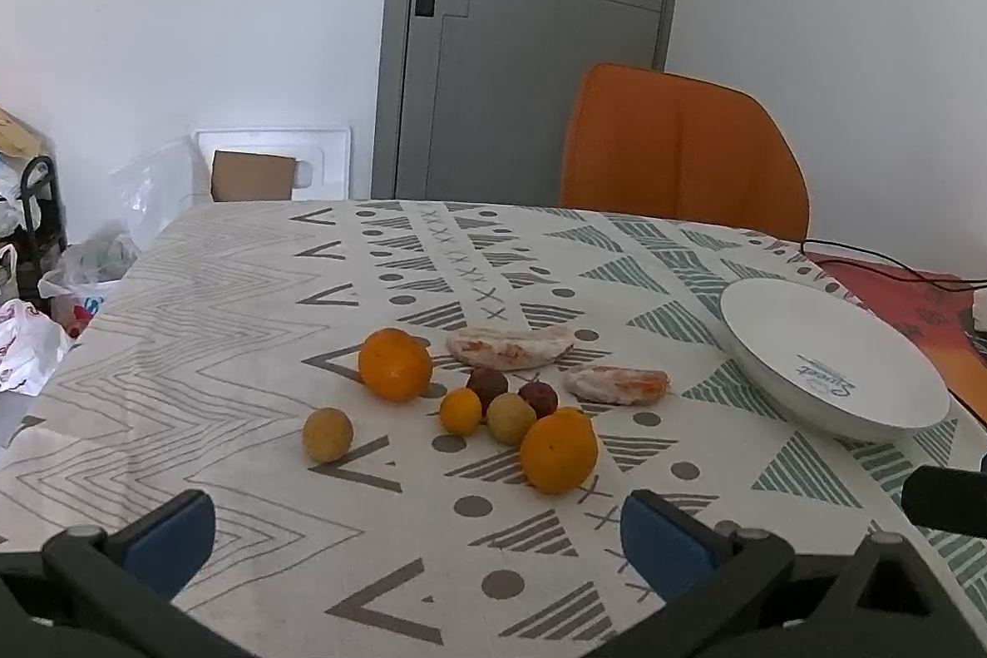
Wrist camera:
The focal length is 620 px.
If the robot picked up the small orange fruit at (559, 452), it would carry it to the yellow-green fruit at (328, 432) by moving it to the left in the frame.
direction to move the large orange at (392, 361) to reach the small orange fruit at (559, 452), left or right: right
